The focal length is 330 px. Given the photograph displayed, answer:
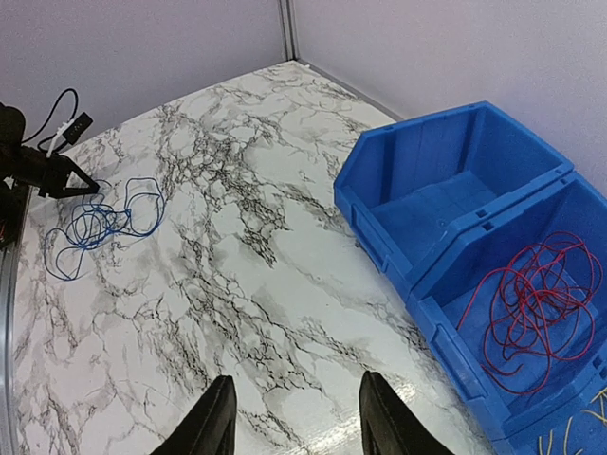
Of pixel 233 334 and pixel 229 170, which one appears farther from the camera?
pixel 229 170

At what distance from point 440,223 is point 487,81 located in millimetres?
208

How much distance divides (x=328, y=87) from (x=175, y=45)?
0.389 metres

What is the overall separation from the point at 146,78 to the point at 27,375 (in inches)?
27.08

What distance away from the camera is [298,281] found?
35.2 cm

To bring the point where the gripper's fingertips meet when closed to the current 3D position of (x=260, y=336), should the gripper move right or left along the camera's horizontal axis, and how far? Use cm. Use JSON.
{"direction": "left", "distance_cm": 3.6}

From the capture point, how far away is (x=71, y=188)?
45.4cm

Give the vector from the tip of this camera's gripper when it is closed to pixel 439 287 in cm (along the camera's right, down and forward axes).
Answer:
(12.4, 0.2, 16.8)

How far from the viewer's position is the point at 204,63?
2.444ft

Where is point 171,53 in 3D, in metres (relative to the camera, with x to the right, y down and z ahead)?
(-0.303, -0.419, 0.686)

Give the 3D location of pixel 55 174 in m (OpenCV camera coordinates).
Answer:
(-0.373, -0.078, 0.412)

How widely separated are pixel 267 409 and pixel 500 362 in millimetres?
228

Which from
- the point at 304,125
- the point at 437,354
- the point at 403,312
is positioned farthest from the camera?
the point at 304,125

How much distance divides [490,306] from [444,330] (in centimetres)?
10.1

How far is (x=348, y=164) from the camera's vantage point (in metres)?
0.343

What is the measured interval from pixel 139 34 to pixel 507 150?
0.770 metres

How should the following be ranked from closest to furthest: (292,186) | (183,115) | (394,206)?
(394,206) < (292,186) < (183,115)

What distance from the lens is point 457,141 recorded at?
383 mm

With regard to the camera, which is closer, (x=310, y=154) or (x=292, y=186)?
(x=292, y=186)

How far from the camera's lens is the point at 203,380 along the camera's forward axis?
28.5 centimetres

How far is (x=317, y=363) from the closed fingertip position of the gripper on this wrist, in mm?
212

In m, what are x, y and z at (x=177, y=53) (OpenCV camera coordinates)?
(-0.288, -0.421, 0.694)

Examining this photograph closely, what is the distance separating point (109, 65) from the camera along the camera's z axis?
2.055ft

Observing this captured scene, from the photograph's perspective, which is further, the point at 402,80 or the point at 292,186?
the point at 402,80

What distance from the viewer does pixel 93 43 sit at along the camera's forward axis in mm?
570

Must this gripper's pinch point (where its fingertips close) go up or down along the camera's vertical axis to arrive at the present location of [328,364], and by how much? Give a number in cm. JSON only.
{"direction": "down", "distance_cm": 7.9}

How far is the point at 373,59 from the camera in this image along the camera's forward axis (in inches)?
21.97
